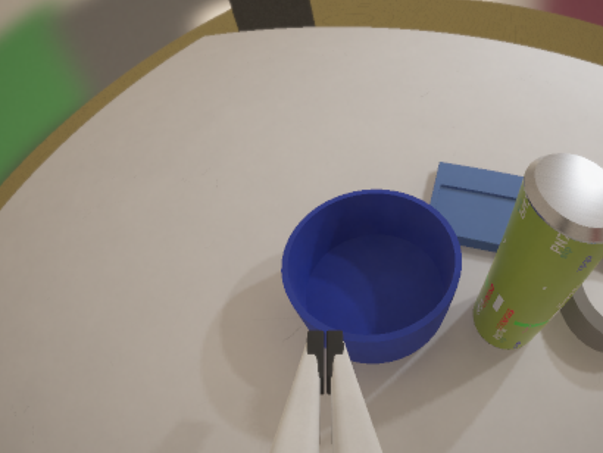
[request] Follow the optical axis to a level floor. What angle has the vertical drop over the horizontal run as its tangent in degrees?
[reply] Approximately 48 degrees
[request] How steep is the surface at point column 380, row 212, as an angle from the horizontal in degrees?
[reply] Approximately 88 degrees
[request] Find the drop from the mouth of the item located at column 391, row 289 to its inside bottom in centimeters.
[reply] Approximately 4.8 cm
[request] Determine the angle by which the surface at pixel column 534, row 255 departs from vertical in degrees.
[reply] Approximately 0 degrees
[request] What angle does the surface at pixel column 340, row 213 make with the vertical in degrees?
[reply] Approximately 1 degree
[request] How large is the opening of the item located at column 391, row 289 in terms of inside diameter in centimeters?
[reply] Approximately 10.9 cm
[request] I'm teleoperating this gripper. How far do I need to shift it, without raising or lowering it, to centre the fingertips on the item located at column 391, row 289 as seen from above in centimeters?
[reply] Approximately 7.1 cm
